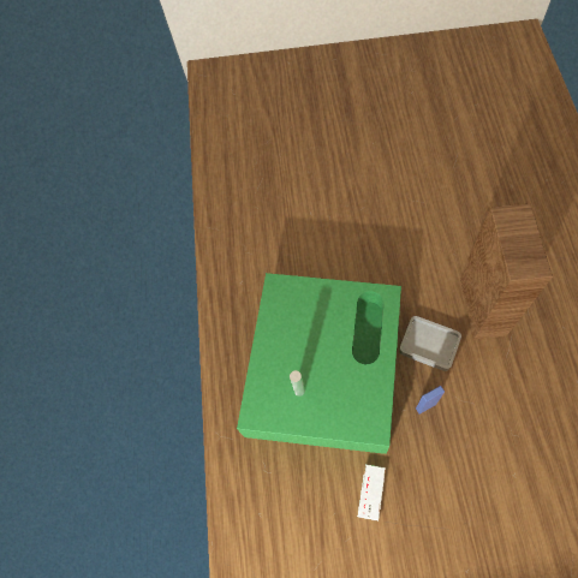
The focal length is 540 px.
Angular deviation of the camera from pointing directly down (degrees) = 26
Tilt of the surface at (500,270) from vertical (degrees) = 1
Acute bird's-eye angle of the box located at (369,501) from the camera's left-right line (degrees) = 78
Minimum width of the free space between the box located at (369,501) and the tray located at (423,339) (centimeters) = 14.3
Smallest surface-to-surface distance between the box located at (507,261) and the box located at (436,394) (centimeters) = 9.9
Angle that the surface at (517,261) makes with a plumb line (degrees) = 90
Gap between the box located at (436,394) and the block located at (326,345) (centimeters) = 3.2
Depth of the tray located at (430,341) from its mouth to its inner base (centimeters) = 0.8
